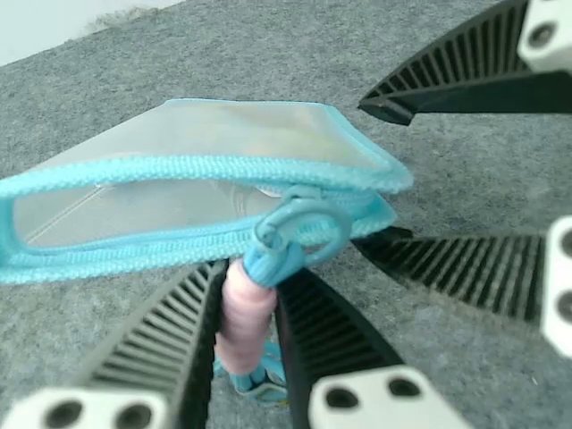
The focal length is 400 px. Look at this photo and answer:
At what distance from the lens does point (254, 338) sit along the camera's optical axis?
0.386 ft

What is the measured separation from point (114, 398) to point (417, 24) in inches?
14.15

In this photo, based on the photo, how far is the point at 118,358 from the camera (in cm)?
8.6

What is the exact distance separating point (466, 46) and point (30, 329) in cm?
26.2

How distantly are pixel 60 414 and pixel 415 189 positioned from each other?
0.718 ft

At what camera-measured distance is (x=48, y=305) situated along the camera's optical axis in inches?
9.67

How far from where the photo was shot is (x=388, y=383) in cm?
7.8

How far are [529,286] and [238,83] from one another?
298mm

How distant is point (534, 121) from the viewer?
0.261 meters

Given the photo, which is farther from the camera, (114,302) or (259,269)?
(114,302)

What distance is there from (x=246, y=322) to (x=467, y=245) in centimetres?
6.2

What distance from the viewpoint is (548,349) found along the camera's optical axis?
18.6 centimetres

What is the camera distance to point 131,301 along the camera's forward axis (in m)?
0.237

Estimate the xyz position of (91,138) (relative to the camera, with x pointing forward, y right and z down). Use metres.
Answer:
(0.327, -0.156, -0.063)

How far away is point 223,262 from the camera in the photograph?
0.123 metres

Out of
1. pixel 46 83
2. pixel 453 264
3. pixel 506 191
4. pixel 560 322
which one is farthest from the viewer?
pixel 46 83

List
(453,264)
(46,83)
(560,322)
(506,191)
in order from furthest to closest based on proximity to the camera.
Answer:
(46,83)
(506,191)
(453,264)
(560,322)

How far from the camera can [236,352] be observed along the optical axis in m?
0.121

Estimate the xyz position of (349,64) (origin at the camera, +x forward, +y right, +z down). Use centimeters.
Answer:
(32.6, 5.2, -12.3)

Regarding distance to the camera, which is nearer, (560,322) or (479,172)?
(560,322)

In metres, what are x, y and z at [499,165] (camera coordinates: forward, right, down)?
(0.246, 0.130, -0.031)

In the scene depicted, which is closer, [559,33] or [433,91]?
[559,33]

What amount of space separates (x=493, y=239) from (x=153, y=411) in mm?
83
